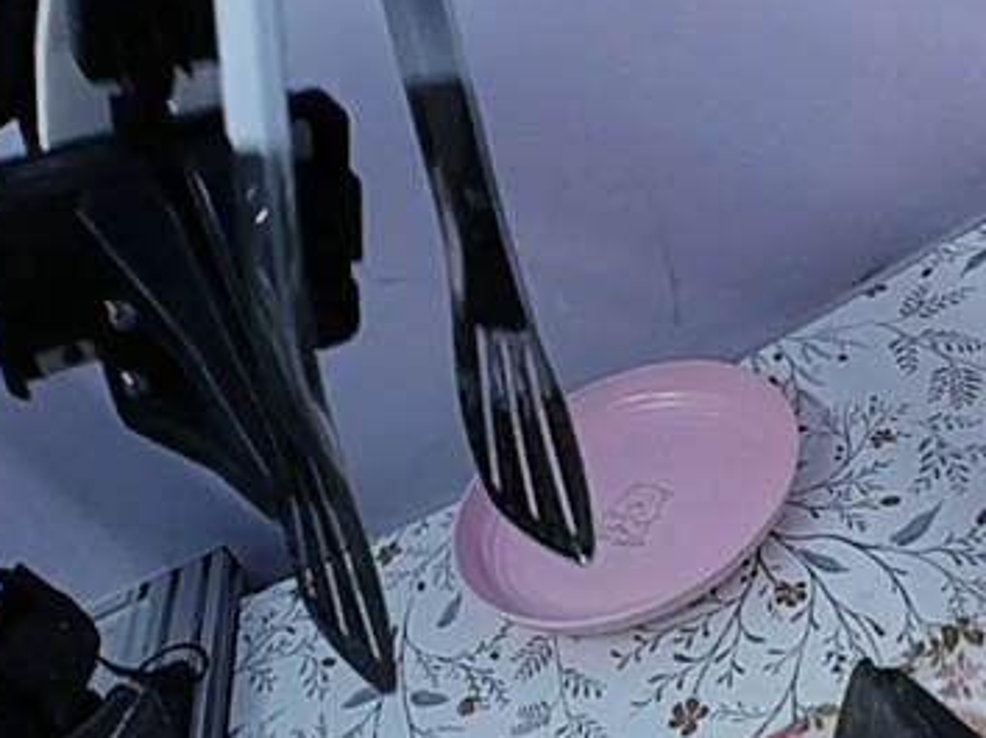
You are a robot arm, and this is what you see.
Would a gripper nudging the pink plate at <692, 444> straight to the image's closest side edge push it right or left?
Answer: right
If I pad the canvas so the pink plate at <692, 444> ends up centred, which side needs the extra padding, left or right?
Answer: right
